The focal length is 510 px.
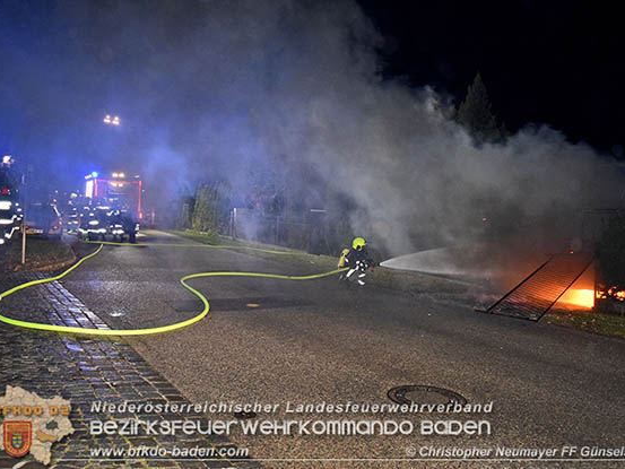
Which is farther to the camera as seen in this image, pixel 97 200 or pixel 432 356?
pixel 97 200

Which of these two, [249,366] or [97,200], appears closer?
[249,366]

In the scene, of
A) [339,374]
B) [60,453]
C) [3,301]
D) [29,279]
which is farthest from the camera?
[29,279]

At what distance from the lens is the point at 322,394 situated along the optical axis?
4.88m

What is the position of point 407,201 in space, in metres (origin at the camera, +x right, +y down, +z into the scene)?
(2.62, -0.90, 14.01)

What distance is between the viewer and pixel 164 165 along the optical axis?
68.7 ft

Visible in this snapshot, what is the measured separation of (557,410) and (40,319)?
686 cm

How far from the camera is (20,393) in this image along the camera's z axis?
14.9ft

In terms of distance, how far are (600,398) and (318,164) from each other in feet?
33.0

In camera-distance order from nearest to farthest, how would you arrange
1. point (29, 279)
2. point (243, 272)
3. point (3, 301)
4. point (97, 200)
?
1. point (3, 301)
2. point (29, 279)
3. point (243, 272)
4. point (97, 200)

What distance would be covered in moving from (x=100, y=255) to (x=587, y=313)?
14332 millimetres

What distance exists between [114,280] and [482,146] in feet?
31.4

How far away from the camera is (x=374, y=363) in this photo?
19.8ft

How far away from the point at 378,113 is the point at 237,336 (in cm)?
701

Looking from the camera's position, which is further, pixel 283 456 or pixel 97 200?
pixel 97 200

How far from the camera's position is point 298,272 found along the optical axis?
47.9ft

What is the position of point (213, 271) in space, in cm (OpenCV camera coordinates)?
(-270, 101, 1395)

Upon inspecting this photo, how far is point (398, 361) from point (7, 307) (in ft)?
20.3

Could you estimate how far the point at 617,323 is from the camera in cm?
885

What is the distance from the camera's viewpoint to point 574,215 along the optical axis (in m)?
14.4

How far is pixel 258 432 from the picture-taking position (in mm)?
4068

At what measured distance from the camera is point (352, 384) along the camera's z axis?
5.21 meters

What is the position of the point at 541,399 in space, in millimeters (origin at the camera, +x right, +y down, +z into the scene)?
(2291, 1647, 5036)
